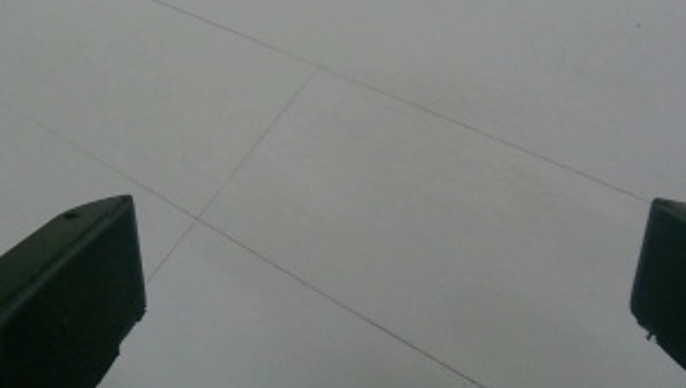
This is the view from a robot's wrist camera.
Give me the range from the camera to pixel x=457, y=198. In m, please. 0.202 m, roughly.
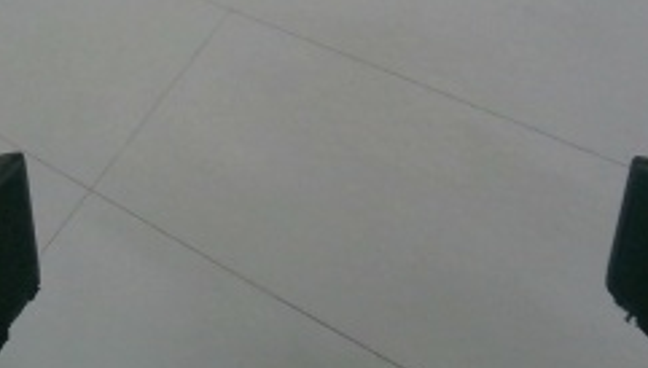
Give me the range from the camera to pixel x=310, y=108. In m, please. 0.216 m, roughly.
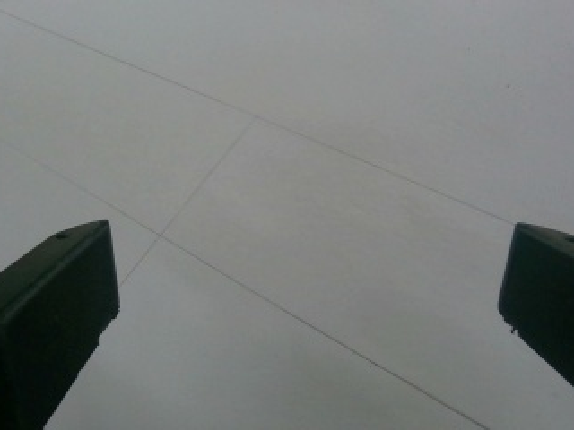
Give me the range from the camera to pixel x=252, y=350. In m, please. 0.177 m, roughly.
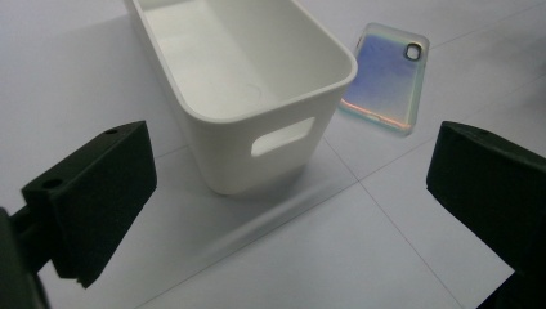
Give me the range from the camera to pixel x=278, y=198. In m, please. 0.207 m, roughly.
